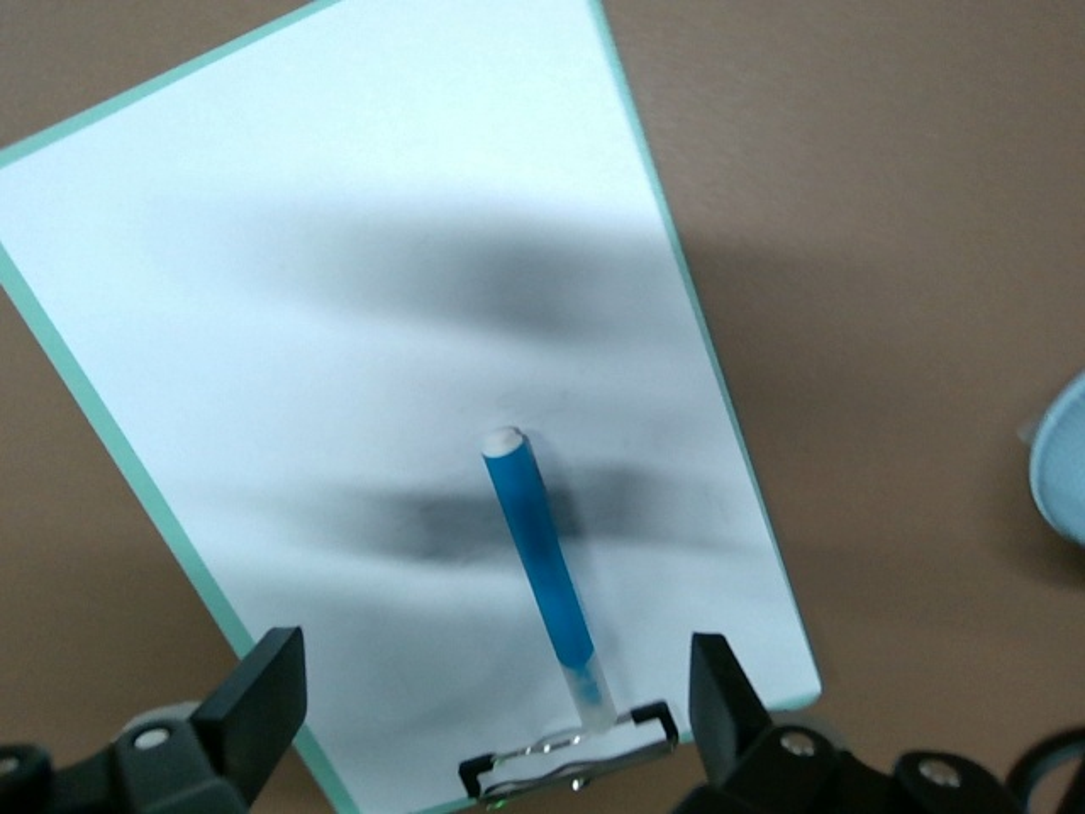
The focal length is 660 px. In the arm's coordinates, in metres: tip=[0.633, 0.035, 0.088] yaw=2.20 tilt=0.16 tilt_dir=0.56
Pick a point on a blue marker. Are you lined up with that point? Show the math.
Blue marker: pixel (506, 450)
Spot straight below the gripper: (516, 518)
Offset right in the picture ≈ -0.003 m
Offset up in the picture ≈ 0.025 m
Picture right, in the arm's axes = (cos(yaw), sin(yaw)) = (cos(2.20), sin(2.20)) = (-0.589, 0.808)
Picture up, in the arm's axes = (-sin(yaw), cos(yaw)) = (-0.808, -0.589)
Move = offset right · picture right + offset up · picture up = -0.003 · (-0.589, 0.808) + 0.025 · (-0.808, -0.589) = (-0.018, -0.017) m
Goal = tip + move = (0.633, 0.035) + (-0.018, -0.017) = (0.615, 0.018) m
Length of the move = √((-0.018)² + (-0.017)²) = 0.025 m
Lined up (within 0.02 m)? 0.025 ≥ 0.02, so no
